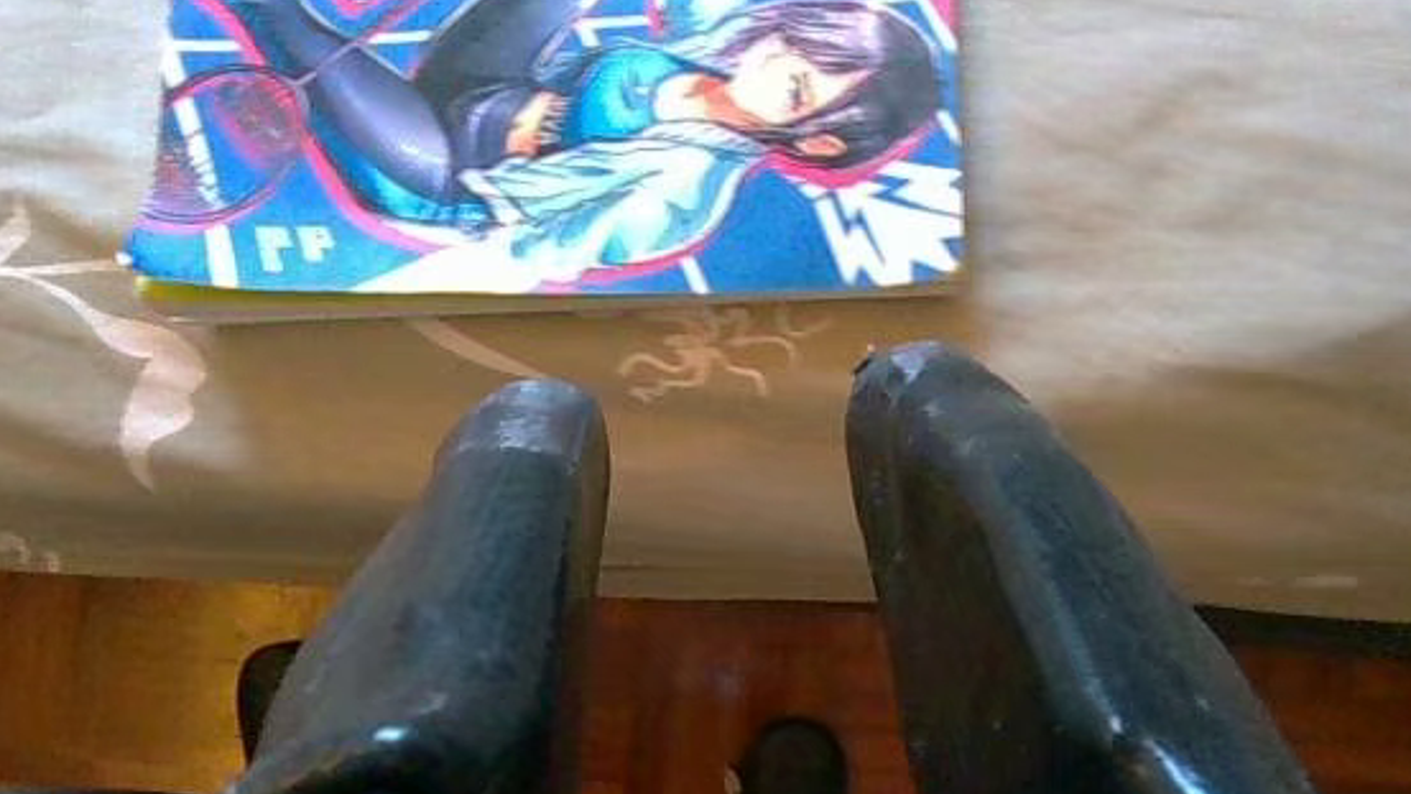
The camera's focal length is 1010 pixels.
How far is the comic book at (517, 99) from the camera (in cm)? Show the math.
True span ≈ 20.8 cm
Edges: (164, 99), (958, 99)
Span in pixels = 958 - 164 = 794 px
Distance from the camera = focal length * true span / span in pixels = 1010 * 20.8 / 794 = 26.5 cm
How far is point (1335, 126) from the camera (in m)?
0.25
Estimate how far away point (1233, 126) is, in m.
0.25
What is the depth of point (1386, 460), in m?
0.26
